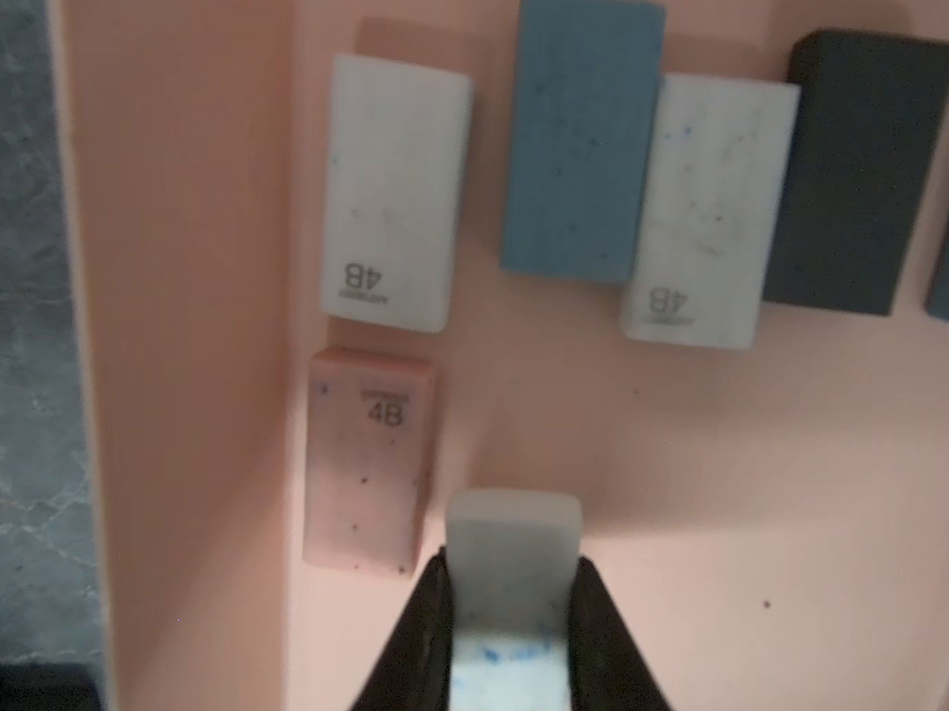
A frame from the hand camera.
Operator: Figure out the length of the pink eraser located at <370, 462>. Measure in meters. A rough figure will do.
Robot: Approx. 0.05 meters
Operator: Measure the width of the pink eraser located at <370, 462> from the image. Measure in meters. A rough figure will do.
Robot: Approx. 0.03 meters
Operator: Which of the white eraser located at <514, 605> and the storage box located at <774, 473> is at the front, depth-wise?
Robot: The white eraser
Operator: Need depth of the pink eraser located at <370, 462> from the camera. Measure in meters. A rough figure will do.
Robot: Approx. 0.10 meters
